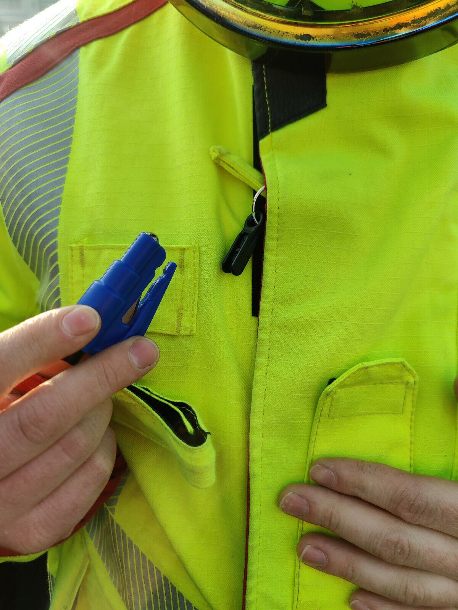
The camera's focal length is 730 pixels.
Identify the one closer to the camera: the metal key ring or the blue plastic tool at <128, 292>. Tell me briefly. I'd say the blue plastic tool.
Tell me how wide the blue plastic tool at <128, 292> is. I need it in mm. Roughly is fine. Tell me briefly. My estimate is 28 millimetres.
